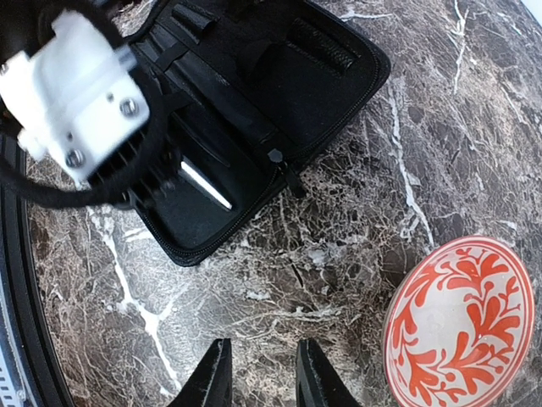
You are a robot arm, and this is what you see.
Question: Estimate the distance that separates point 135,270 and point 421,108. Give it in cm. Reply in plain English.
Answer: Around 27.0 centimeters, point to point.

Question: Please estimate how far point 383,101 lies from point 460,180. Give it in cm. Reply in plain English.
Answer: 9.3 centimeters or so.

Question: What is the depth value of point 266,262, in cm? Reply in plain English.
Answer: Looks like 19.9 centimeters.

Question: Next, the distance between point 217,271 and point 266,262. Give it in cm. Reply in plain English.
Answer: Just about 3.6 centimeters.

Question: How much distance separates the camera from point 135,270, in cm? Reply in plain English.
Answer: It's 20.4 centimeters away.

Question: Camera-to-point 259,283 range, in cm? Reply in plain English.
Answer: Depth: 19.7 centimeters.

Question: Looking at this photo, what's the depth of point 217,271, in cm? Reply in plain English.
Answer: The camera is 20.0 centimeters from point 217,271.

